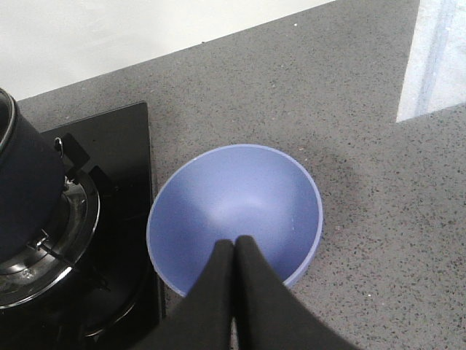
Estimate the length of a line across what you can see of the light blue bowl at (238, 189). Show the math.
Real size: about 14.8 cm
Opposite edges: (148, 225), (322, 210)
Size in pixels = sqrt((322 - 148)^2 + (225 - 210)^2) = 175 px
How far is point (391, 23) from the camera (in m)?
0.520
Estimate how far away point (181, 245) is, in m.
0.333
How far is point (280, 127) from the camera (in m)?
0.444
